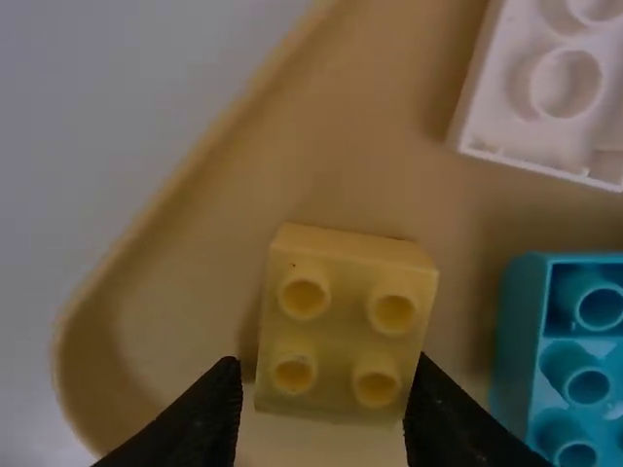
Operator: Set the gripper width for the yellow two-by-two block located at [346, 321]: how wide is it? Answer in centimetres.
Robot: ~3.2 cm
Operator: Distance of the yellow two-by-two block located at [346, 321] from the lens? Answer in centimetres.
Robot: ~7.2 cm
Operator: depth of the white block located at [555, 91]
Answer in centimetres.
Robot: ~6.8 cm
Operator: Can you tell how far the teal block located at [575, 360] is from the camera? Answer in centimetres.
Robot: ~7.1 cm
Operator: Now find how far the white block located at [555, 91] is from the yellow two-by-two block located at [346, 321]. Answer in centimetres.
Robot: ~5.7 cm
